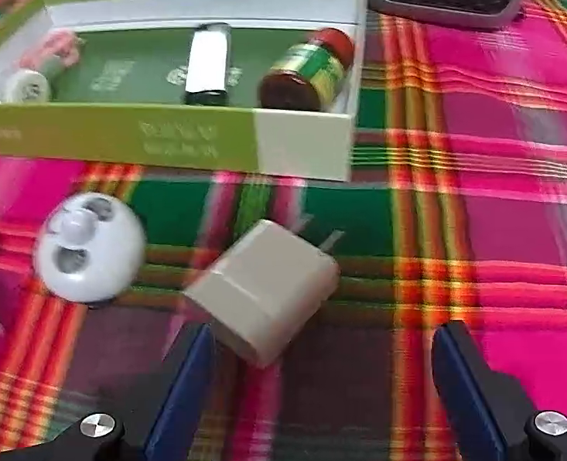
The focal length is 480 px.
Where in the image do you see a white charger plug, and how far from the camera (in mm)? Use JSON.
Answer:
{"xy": [264, 296], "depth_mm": 144}

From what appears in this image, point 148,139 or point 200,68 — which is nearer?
point 148,139

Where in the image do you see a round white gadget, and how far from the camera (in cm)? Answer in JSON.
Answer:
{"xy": [90, 254], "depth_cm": 15.9}

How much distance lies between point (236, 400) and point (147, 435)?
2.68 inches

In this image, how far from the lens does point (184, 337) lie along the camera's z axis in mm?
108

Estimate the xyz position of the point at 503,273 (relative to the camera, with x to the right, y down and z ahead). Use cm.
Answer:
(8.2, 1.7, 16.4)

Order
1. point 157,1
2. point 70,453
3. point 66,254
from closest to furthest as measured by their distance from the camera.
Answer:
point 70,453 < point 66,254 < point 157,1

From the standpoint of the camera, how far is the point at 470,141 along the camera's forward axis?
211mm

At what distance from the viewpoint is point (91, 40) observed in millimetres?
292

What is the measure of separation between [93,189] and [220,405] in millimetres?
116

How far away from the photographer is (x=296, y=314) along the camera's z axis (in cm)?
14.4

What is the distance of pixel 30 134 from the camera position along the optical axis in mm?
205

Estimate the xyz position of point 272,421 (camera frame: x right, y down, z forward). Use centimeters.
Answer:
(-0.4, 5.8, 13.6)

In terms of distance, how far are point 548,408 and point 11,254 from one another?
0.214 metres

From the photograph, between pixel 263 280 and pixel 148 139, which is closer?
pixel 263 280

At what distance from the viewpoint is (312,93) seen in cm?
19.6

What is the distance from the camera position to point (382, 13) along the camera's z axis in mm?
294

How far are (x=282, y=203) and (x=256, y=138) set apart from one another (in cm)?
2.8

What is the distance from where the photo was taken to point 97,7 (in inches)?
11.65
